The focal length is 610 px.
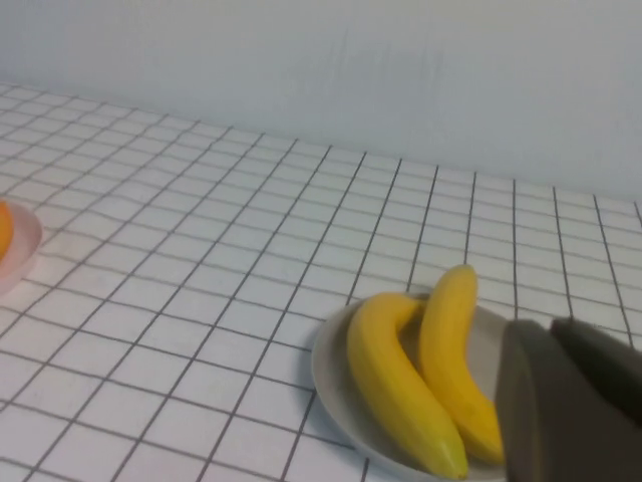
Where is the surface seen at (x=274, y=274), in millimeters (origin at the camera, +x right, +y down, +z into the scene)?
(-43, 20, 582)

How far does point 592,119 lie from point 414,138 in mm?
204

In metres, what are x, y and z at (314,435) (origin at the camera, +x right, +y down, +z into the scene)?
(-0.003, 0.126, 0.424)

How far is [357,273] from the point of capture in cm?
59.7

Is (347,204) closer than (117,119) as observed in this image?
Yes

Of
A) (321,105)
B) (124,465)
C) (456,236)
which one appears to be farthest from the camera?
(321,105)

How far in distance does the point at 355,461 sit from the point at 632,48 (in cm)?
53.3

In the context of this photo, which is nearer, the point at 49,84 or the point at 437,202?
the point at 437,202

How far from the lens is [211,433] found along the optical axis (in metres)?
0.42

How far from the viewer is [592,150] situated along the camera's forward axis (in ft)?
2.38

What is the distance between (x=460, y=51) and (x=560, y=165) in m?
0.18

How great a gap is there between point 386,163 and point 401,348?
43.3 centimetres

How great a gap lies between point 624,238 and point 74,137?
689mm

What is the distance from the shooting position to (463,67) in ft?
2.34

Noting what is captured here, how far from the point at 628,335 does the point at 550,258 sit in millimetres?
130

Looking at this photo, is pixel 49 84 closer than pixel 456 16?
No

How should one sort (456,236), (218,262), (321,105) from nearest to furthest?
(218,262), (456,236), (321,105)

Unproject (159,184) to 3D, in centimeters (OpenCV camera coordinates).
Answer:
(-18.5, -8.1, 71.1)

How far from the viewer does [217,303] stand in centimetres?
53.5

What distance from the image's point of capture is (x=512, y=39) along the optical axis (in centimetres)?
68.1

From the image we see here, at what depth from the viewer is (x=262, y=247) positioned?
622mm

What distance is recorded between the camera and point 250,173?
768mm

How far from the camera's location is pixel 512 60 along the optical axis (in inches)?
27.31
